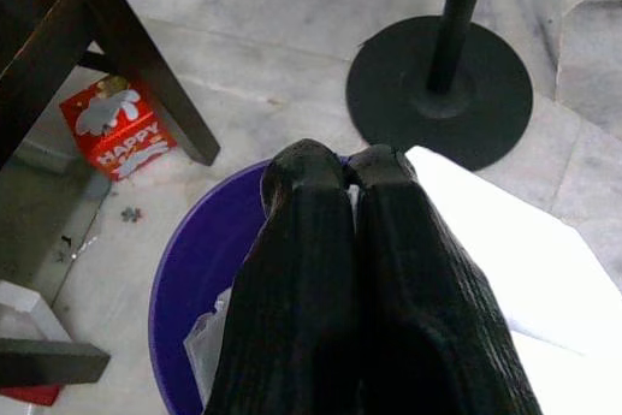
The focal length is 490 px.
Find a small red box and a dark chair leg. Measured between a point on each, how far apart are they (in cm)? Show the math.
Small red box: pixel (118, 134), depth ≈ 69.4 cm
Dark chair leg: pixel (124, 39), depth ≈ 48.6 cm
Gap across the image ≈ 12.2 cm
Depth gap = 69.4 - 48.6 = 20.8 cm
Total distance = √(gap across the image² + depth gap²) = √(12.2² + 20.8²) = 24.1 cm
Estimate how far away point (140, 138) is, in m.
0.728
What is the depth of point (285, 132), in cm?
79.3
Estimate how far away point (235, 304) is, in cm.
6.2
